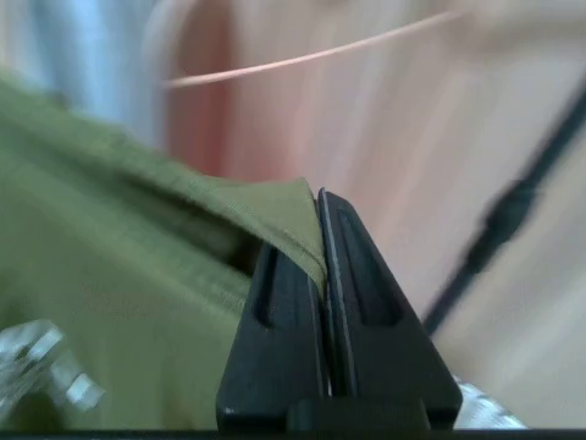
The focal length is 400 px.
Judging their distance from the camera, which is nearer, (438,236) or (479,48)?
(479,48)

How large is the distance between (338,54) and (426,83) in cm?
12.4

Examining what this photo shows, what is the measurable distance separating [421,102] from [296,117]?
18.3cm

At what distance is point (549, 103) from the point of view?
0.50 m

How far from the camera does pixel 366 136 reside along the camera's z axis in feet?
1.93

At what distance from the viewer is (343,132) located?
1.951ft

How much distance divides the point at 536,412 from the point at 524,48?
597 mm

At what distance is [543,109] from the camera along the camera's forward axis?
0.51 meters

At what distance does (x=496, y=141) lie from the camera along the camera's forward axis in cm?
54.5

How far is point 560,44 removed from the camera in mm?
460

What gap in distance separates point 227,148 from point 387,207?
0.29m

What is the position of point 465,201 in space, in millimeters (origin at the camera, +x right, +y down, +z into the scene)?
(268, -29, 609)

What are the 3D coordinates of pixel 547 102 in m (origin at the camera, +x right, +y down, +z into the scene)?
(0.323, -0.149, 0.499)

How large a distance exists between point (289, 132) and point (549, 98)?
35.2 cm

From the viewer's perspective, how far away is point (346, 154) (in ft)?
2.02

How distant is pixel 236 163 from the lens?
71.0 cm

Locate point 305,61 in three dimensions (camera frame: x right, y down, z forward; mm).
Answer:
(20, -223, 556)

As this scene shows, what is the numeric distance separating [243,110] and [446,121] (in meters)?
0.31

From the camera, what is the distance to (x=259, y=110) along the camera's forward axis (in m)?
0.63
